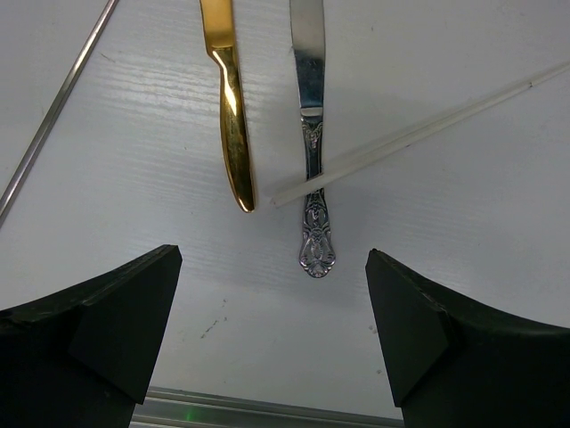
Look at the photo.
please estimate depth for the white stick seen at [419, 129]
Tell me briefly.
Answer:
Close to 232 mm.
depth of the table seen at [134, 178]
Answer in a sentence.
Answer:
The camera is 239 mm from the table seen at [134, 178].
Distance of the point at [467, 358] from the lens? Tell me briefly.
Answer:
Maybe 67 mm.
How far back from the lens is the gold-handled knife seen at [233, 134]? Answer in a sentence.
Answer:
The camera is 228 mm from the gold-handled knife seen at [233, 134].
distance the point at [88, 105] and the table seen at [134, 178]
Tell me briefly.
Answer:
approx 54 mm
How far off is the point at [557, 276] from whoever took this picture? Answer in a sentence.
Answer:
Its depth is about 264 mm.
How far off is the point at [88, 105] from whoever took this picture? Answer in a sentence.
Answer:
The camera is 225 mm from the point at [88, 105].
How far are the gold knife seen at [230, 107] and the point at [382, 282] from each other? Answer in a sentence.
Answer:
They're about 152 mm apart.
